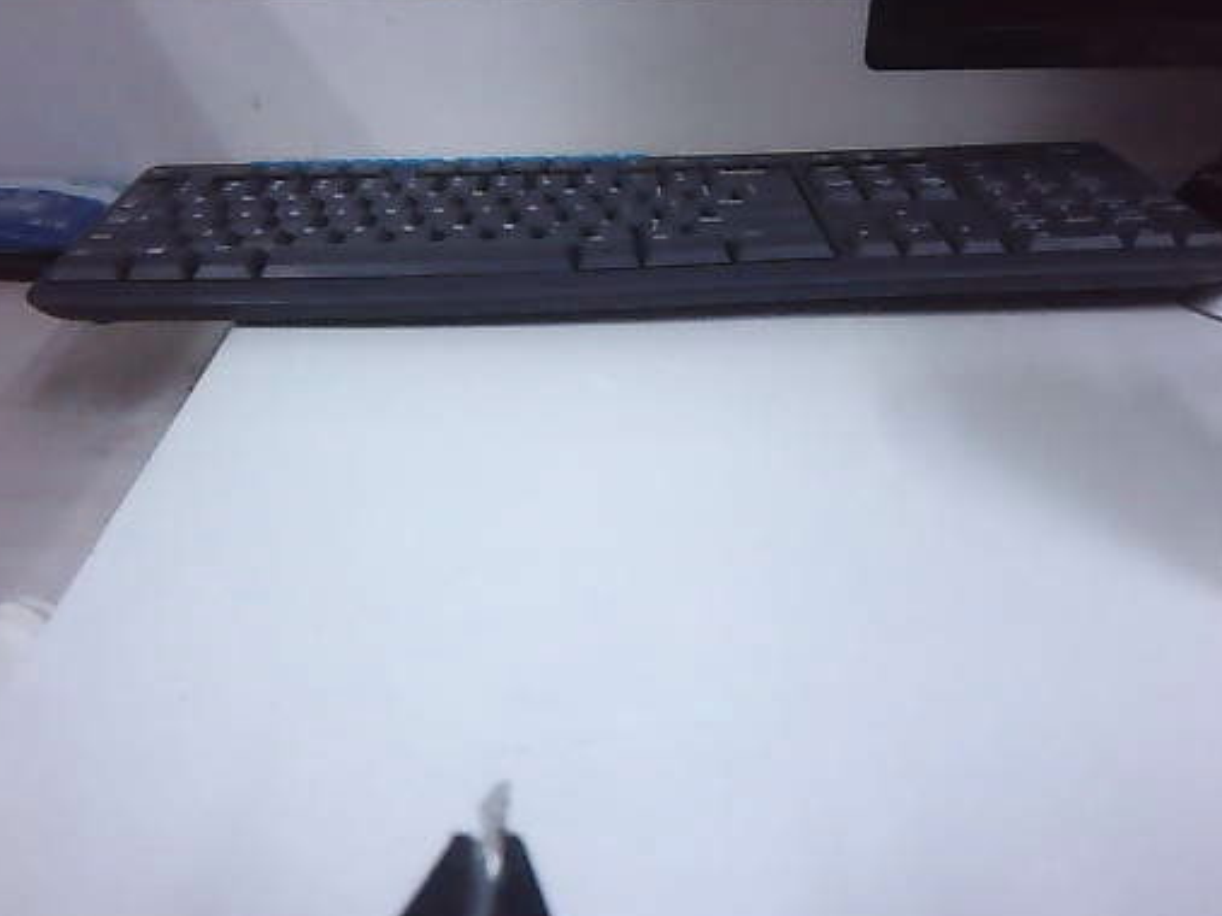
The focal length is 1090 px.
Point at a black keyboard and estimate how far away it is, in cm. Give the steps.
Position in the image: (415, 239)
Endpoints: (72, 249), (1207, 221)
Size in the image = sqrt((1207 - 72)^2 + (249 - 221)^2) = 1135 px
True size: about 42.7 cm
Distance = focal length * true size / size in the image = 1090 * 42.7 / 1135 = 41.0 cm
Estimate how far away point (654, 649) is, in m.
0.26
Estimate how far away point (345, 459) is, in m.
0.33
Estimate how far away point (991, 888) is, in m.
0.21
